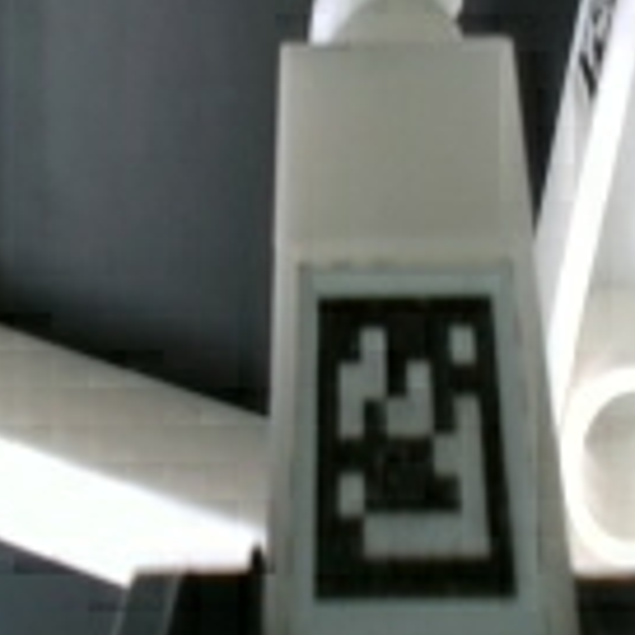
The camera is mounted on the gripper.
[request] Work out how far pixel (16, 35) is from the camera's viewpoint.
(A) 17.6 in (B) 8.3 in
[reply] (B)
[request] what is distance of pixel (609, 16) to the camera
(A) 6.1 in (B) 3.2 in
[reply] (A)
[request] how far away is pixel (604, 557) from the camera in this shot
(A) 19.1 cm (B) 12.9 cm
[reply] (A)
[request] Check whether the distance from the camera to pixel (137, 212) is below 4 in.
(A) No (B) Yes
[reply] (A)
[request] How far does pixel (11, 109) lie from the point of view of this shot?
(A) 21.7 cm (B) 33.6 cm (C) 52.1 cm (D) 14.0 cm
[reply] (A)
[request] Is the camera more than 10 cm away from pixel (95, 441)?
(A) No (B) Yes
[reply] (B)
